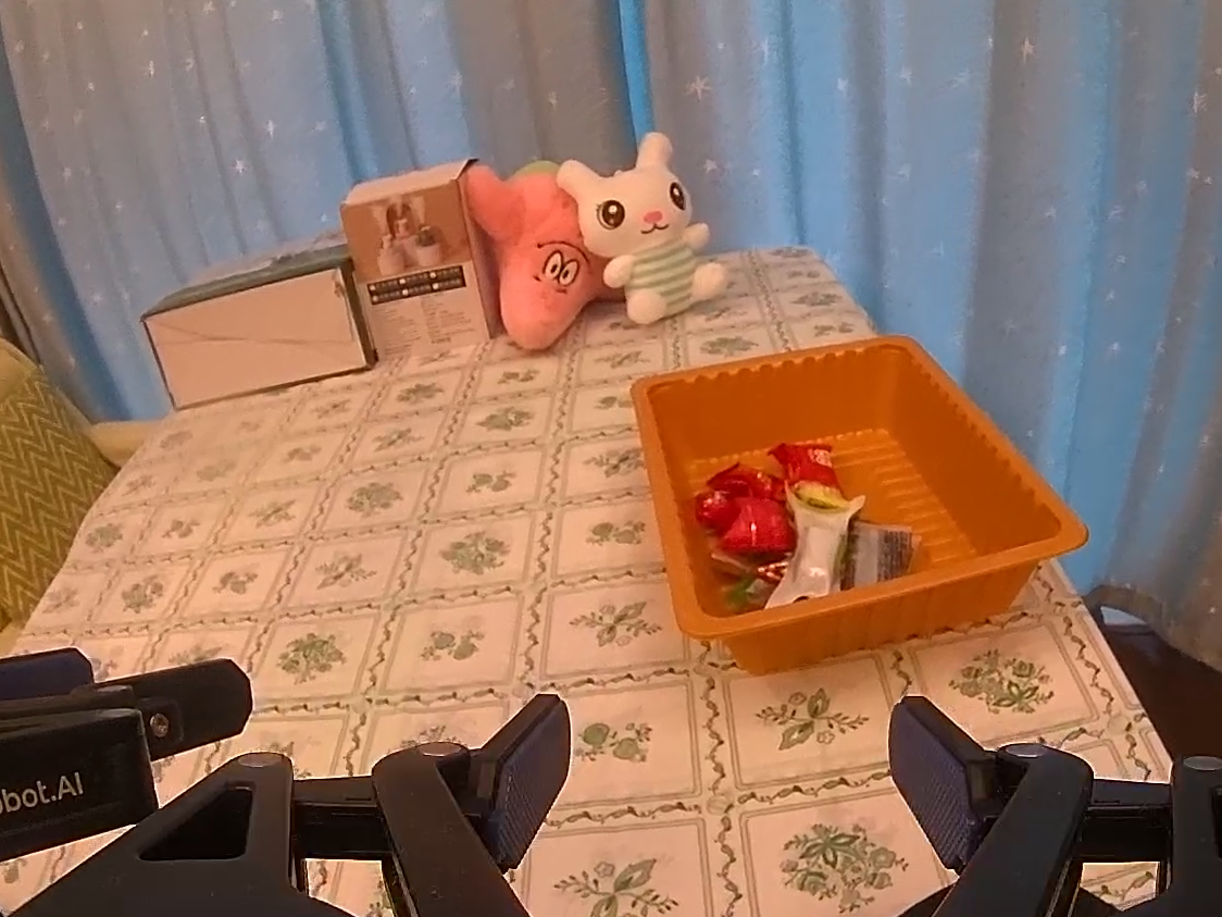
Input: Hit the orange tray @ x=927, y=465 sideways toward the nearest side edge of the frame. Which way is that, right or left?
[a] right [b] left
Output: [a]
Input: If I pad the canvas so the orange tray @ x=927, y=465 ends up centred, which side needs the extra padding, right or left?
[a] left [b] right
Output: [b]
